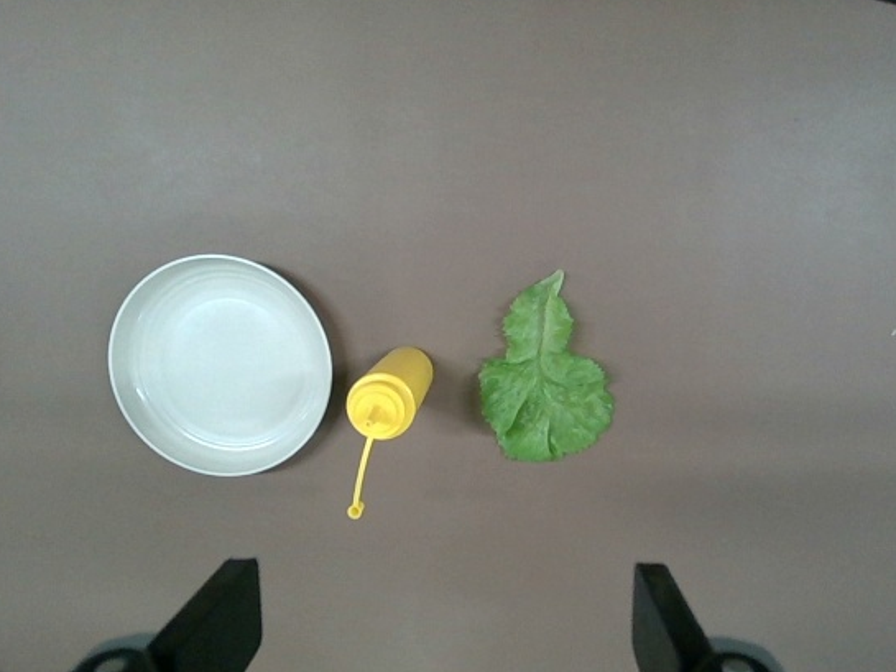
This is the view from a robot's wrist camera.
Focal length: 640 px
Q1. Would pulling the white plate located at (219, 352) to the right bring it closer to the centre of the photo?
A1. yes

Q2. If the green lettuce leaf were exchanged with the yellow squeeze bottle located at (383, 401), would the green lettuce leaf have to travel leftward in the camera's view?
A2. yes

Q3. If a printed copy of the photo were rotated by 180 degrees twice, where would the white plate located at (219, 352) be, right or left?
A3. left

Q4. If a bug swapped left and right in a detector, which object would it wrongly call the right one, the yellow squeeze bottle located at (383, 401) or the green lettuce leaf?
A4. the yellow squeeze bottle

